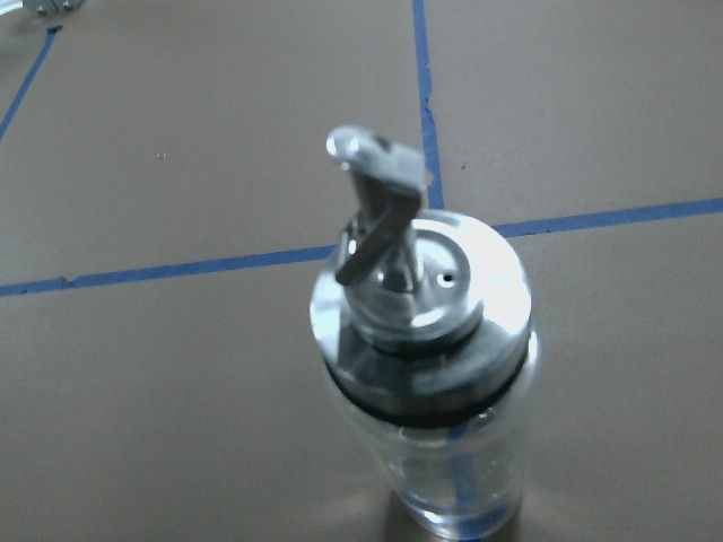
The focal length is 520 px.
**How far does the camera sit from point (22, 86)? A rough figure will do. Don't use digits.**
fifty-three centimetres

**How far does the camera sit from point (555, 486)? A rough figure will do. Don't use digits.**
twenty-four centimetres

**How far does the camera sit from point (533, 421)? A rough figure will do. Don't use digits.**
twenty-six centimetres

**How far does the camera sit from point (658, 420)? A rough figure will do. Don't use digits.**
twenty-five centimetres

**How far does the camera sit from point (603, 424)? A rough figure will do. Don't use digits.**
twenty-five centimetres

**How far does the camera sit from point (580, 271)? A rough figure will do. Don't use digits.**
thirty centimetres

